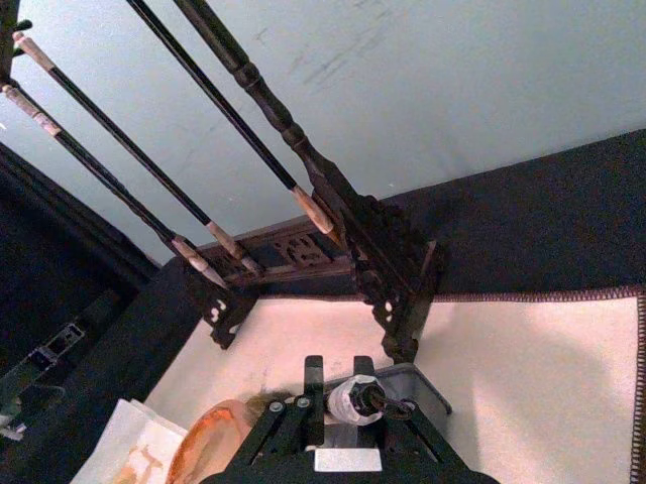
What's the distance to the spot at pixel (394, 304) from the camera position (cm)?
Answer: 27.6 cm
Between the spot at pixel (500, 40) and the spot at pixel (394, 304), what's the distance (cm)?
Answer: 21.1 cm
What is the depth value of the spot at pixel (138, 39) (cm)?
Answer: 46.7 cm
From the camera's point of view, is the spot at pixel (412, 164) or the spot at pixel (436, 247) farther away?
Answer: The spot at pixel (412, 164)
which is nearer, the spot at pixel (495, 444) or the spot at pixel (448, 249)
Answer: The spot at pixel (495, 444)
